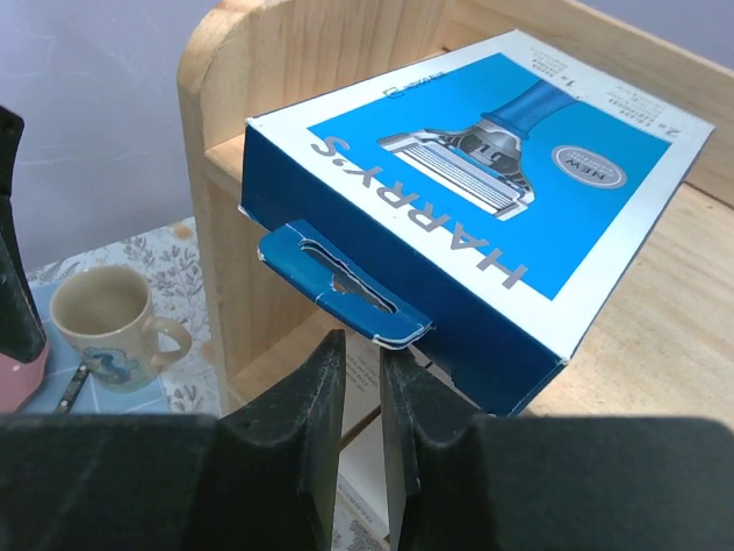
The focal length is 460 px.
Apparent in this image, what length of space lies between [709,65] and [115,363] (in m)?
0.543

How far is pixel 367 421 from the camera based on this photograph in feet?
1.043

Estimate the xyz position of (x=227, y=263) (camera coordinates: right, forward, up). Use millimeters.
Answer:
(-79, 257, 7)

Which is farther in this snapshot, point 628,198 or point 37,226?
point 37,226

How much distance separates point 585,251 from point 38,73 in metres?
0.613

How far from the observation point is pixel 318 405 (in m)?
0.085

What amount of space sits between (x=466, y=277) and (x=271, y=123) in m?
0.074

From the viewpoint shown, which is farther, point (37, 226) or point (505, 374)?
point (37, 226)

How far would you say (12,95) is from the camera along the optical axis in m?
0.507

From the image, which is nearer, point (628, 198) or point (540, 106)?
point (628, 198)

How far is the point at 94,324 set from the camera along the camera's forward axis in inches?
19.47

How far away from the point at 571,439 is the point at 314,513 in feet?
0.141

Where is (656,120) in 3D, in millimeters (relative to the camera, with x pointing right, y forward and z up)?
(129, 202, 69)

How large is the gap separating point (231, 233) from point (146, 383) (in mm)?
395

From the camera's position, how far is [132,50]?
55.0 centimetres

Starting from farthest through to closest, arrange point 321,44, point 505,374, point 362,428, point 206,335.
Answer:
point 206,335, point 362,428, point 321,44, point 505,374

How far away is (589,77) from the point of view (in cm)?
21.9

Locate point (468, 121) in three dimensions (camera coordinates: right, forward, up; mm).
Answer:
(37, 167, 56)

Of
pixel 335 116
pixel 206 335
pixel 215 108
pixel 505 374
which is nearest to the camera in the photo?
pixel 505 374

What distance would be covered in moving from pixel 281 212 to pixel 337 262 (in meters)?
0.027

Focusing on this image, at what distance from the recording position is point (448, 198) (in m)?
0.134

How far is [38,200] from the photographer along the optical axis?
0.603 metres

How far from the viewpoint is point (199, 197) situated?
216 mm
